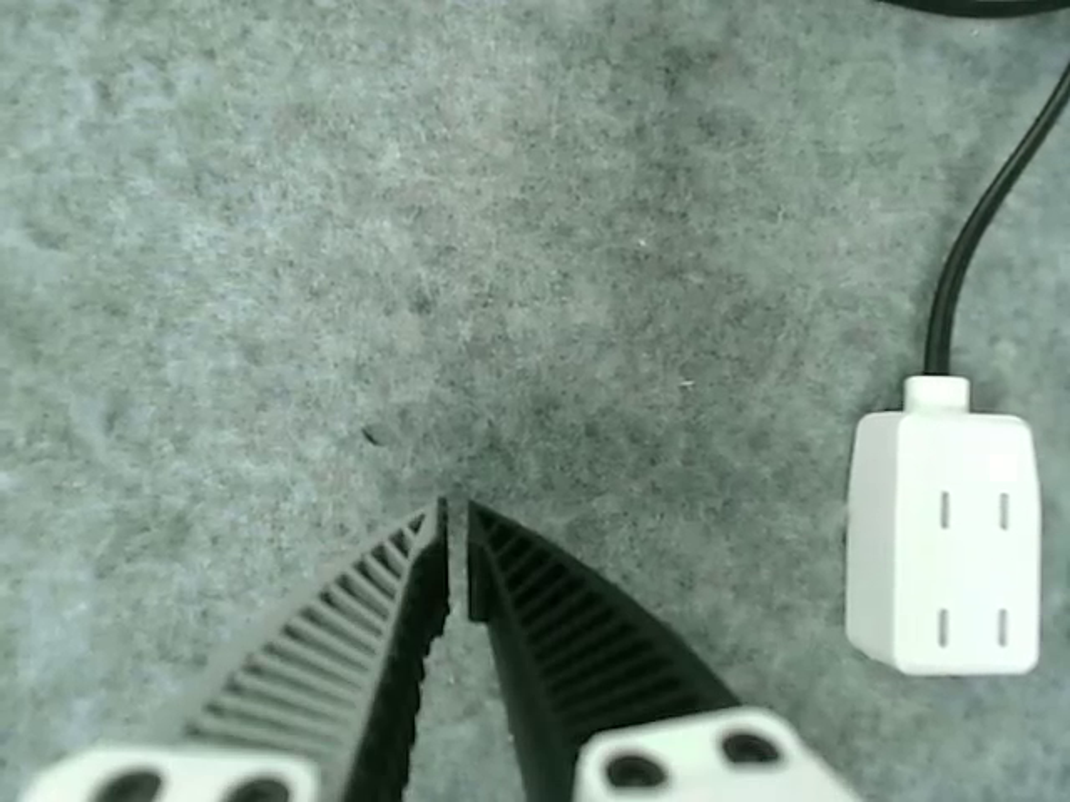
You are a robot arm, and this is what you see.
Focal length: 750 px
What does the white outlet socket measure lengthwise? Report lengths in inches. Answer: Roughly 2.2 inches at its longest.
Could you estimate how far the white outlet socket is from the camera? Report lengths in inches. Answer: It's roughly 5.5 inches from the lens.
